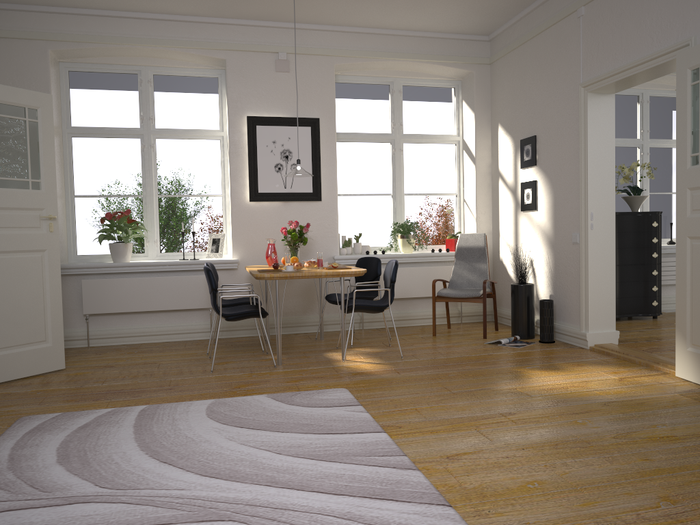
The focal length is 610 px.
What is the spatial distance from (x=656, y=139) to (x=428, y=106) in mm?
3175

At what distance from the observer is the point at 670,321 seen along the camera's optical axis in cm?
662

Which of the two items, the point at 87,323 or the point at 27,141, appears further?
the point at 87,323

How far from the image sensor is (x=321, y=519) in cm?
217

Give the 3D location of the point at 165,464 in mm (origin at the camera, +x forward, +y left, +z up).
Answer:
(2736, 941, -910)

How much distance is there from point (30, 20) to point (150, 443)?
4.59m

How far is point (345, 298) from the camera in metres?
5.79

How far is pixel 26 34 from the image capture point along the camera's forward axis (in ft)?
18.4

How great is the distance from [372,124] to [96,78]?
293 cm

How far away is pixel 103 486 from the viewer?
2508mm

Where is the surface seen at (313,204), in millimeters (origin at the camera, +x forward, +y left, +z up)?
(6379, 641, 623)

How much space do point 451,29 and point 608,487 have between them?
17.4ft

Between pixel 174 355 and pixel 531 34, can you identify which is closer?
pixel 174 355

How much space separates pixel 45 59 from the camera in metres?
5.67

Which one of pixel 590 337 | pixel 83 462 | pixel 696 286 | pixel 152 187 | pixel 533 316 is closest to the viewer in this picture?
pixel 83 462

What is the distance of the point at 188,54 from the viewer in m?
6.04

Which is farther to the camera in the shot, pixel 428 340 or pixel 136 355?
pixel 428 340

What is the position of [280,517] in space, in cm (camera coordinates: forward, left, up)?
(220, 34, -92)

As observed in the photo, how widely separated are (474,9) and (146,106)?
3.45 meters

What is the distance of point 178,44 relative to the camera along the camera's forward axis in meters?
5.94

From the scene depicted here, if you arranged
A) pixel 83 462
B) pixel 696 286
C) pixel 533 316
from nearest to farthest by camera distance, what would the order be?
pixel 83 462 < pixel 696 286 < pixel 533 316

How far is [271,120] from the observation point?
619cm

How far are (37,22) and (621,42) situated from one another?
5.17 m
